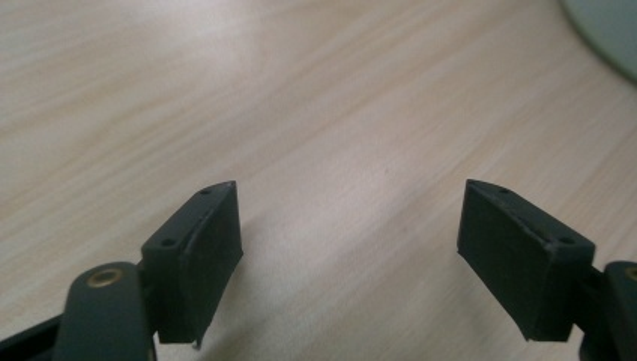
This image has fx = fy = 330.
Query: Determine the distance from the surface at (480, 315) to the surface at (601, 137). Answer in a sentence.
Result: The 3D distance between the surface at (480, 315) and the surface at (601, 137) comes to 5 inches.
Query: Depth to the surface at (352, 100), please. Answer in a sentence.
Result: The range from the camera to the surface at (352, 100) is 7 inches.
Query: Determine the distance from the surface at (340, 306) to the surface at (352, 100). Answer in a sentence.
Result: The real-world distance between the surface at (340, 306) and the surface at (352, 100) is approximately 4 inches.
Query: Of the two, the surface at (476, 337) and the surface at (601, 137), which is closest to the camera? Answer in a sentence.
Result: Looking at the surface at (476, 337) and the surface at (601, 137), what sits nearer the lens is the surface at (476, 337).
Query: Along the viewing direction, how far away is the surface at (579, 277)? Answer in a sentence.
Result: The range from the camera to the surface at (579, 277) is 3 inches.
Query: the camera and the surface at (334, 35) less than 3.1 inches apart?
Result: no
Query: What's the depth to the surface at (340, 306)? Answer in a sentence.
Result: The distance from the camera to the surface at (340, 306) is 5 inches.
